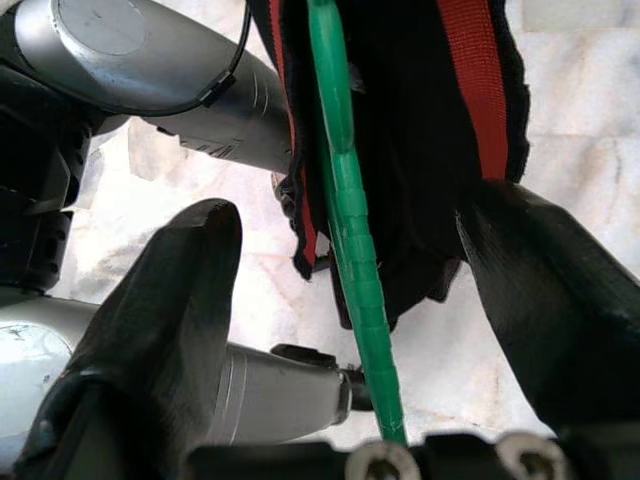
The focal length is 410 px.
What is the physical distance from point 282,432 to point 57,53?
312mm

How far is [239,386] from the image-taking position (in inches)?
11.05

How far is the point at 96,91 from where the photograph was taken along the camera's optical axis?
24.8 centimetres

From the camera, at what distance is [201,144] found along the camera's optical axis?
1.051 ft

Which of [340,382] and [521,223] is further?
[340,382]

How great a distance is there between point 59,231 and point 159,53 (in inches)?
5.01

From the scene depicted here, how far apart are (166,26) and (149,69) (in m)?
0.032

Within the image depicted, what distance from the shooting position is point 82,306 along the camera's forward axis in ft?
0.741

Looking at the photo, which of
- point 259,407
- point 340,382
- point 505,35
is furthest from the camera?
point 340,382

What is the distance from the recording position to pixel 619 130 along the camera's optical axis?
2.633 ft

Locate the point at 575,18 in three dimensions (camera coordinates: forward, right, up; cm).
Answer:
(92.6, 58.7, 50.9)

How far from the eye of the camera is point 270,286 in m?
0.849

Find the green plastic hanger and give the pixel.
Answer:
(345, 200)

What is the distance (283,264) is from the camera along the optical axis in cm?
84.8

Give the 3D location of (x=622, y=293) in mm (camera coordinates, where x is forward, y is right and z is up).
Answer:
(58, 44, -8)

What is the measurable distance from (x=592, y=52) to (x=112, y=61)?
3.322 feet

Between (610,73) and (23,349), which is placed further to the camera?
(610,73)

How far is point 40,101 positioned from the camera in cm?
23.4
